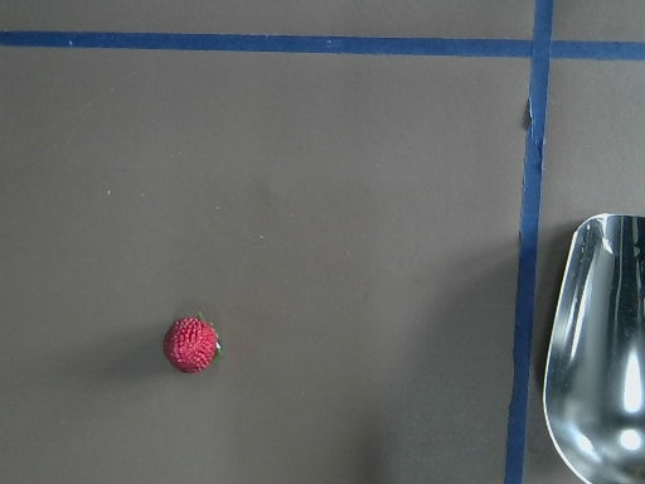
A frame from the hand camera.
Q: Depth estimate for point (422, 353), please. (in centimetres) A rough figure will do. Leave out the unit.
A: 34
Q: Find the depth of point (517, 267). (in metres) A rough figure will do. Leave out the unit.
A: 0.33
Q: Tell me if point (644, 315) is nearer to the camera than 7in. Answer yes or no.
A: No
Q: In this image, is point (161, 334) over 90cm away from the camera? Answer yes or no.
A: No
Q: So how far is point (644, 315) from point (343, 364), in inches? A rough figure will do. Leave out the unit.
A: 7
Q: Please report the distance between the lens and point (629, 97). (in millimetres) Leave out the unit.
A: 323
